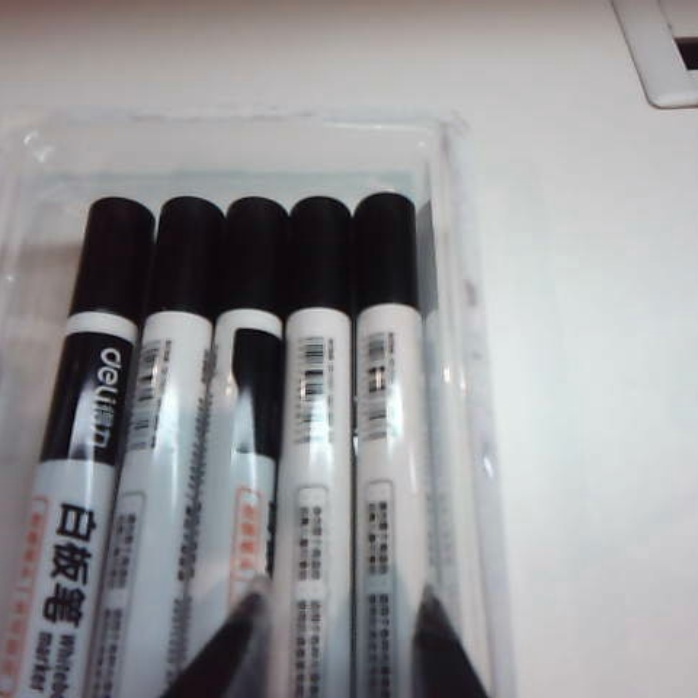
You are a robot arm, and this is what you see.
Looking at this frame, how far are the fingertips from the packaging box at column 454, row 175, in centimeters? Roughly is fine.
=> 13 centimeters.
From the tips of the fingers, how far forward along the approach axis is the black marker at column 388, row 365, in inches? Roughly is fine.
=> 2 inches.
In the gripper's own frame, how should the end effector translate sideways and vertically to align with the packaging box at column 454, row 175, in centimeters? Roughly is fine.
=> 2 centimeters to the right, then 3 centimeters up.
